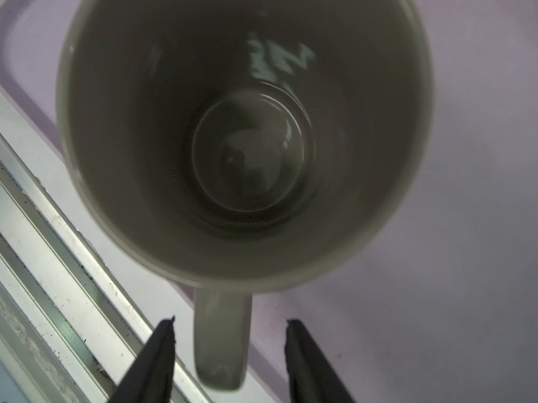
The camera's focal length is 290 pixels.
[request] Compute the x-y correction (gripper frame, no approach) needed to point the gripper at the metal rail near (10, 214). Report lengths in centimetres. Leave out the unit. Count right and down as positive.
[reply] (-14.6, 2.0)
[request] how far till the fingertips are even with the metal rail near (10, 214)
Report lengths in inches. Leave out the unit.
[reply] 3.9
